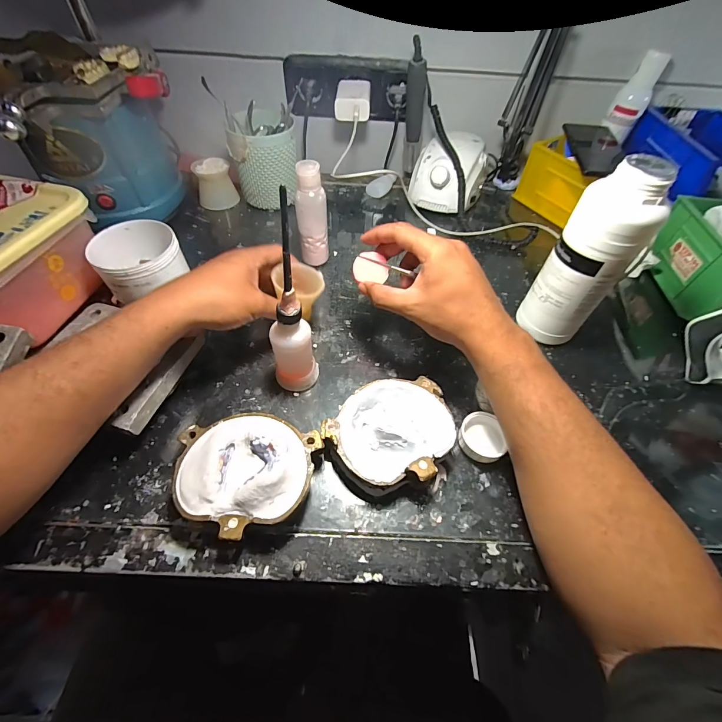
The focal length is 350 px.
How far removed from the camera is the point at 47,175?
1.466 ft

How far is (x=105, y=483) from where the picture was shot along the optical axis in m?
0.302

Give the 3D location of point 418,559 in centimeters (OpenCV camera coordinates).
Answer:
(4.5, 15.6, 27.7)

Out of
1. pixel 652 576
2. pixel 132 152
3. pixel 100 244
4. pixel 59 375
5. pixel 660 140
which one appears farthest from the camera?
pixel 660 140

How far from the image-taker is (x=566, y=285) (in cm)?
35.0

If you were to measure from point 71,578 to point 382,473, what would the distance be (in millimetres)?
867

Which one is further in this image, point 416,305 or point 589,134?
point 589,134

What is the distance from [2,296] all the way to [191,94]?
1.465 feet

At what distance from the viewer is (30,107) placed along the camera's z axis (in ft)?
1.200

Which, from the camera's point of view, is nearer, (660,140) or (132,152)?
(132,152)

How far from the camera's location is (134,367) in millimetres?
269

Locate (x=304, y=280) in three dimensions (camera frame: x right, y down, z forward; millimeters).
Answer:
(-62, -88, 381)

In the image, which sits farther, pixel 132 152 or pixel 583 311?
pixel 132 152

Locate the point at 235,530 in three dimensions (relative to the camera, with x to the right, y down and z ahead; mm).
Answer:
(-93, 126, 260)

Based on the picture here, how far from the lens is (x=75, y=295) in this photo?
400mm

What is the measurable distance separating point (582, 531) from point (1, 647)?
1078mm

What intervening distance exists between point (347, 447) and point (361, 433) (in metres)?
0.022

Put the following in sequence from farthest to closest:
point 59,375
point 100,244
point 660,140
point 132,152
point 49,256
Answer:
point 660,140 > point 132,152 > point 100,244 > point 49,256 > point 59,375

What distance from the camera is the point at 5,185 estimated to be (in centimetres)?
38.0

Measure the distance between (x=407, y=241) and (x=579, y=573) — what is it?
276 millimetres

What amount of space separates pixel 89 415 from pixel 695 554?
1.346 feet

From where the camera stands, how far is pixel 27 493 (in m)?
0.233

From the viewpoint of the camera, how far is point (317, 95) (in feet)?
1.880
